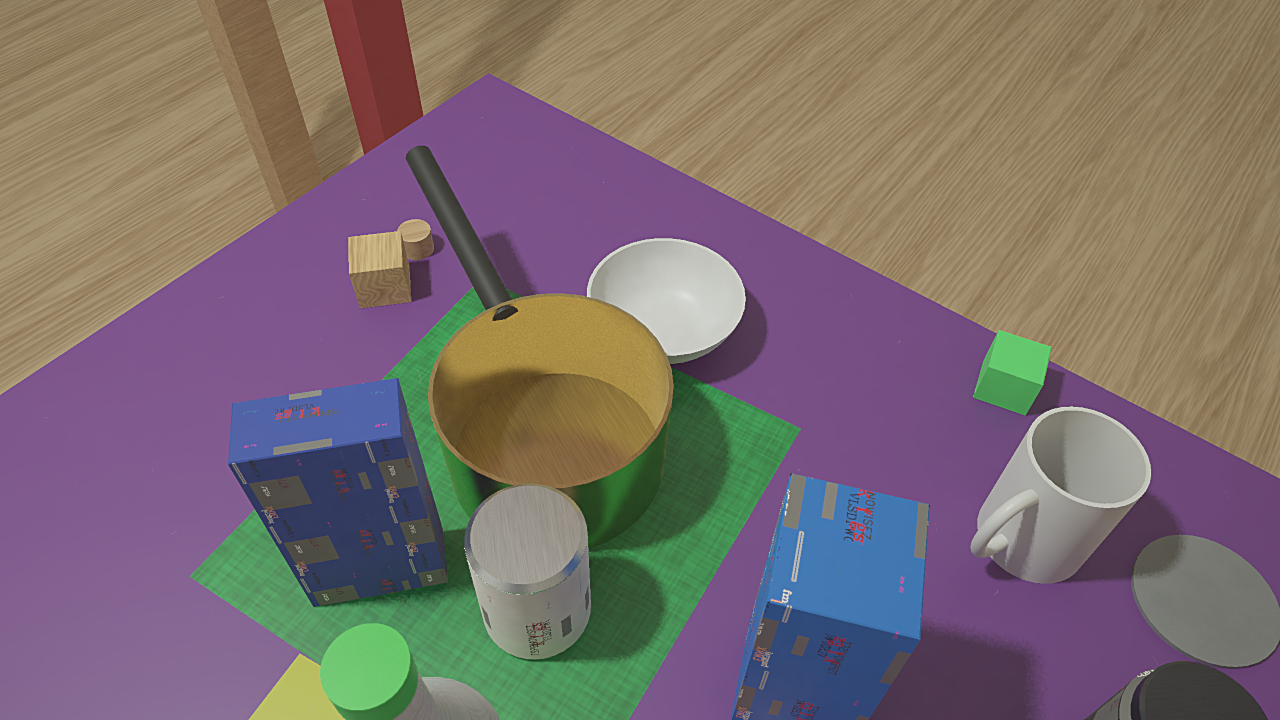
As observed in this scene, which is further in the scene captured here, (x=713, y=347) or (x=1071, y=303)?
(x=1071, y=303)

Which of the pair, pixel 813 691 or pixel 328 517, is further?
pixel 328 517

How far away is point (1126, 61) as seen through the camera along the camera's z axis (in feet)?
8.323

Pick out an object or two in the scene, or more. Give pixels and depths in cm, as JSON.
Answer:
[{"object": "block", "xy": [1012, 372], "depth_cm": 73.5}, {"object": "coaster", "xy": [1206, 601], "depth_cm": 65.9}]

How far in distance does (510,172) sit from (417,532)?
1.474ft

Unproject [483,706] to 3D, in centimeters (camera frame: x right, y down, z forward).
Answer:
(-6.9, 15.3, 41.5)

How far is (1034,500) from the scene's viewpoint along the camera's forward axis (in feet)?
1.989

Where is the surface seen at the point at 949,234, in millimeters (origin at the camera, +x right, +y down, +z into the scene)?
(693, -281, 2099)

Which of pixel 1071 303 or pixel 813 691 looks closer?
pixel 813 691

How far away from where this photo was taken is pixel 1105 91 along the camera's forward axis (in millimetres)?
2449

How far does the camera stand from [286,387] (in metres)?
0.764

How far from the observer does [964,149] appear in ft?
7.506

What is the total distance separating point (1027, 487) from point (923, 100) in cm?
200.0

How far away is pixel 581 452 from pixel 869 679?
30.7 centimetres

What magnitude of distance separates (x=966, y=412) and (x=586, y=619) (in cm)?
35.4

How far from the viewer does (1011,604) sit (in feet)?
2.161

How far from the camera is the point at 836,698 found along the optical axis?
0.511 metres

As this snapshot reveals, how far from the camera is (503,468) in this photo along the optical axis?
0.715 meters
